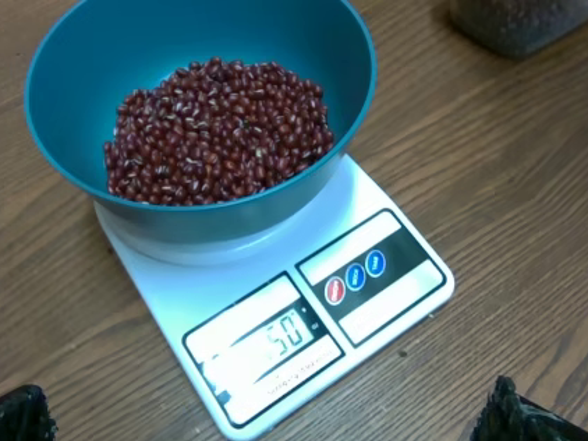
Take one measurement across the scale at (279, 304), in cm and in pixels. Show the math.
Physical size ≈ 15.1 cm
Opposite edges: (161, 331), (385, 195)
Apparent size = √((385 - 161)² + (331 - 195)²) = 262 px
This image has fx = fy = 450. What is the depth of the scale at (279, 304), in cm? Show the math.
Depth = focal length · physical size / apparent size = 450 · 15.1 / 262 = 25.9 cm
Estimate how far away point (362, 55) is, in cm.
22.1
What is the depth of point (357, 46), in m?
0.225
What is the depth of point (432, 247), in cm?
28.1
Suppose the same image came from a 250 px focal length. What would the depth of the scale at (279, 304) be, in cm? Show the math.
Depth = focal length · physical size / apparent size = 250 · 15.1 / 262 = 14.4 cm
